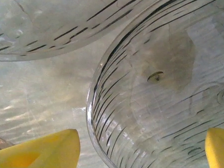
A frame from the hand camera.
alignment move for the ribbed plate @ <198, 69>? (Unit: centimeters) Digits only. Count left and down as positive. [-3.0, -2.4]
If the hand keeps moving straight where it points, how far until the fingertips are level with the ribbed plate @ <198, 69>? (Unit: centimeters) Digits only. 2.4
